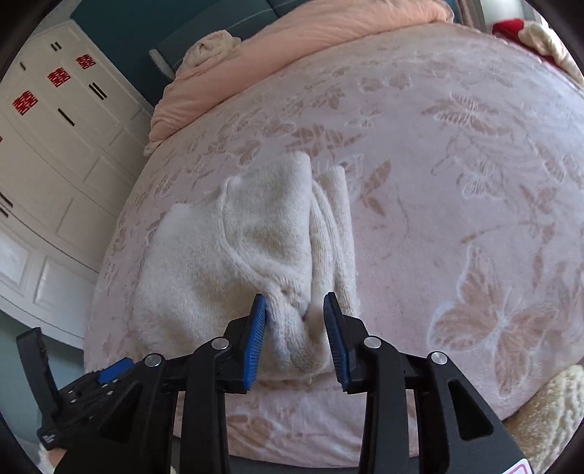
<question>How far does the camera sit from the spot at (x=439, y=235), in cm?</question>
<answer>18.0 centimetres</answer>
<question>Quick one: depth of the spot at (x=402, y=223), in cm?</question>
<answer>20.3 centimetres</answer>
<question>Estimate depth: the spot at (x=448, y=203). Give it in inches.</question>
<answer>7.4 inches</answer>
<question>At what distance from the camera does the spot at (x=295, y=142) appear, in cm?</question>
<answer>35.2 centimetres</answer>
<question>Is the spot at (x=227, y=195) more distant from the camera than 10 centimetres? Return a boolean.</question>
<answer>true</answer>
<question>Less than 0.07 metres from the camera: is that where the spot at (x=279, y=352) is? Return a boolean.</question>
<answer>false</answer>
